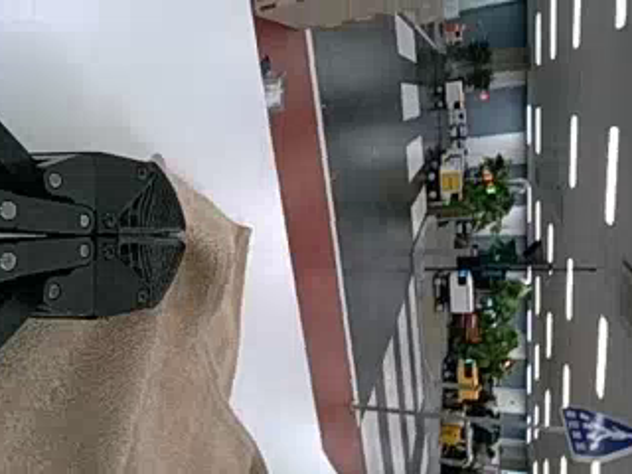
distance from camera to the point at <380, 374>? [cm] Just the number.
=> 439.0
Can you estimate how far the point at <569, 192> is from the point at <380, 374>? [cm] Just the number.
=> 589.6
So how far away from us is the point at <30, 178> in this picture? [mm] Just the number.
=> 149
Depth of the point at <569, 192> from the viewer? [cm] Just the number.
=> 792.1
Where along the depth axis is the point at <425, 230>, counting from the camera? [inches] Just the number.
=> 304.1
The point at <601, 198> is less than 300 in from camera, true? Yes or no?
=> yes
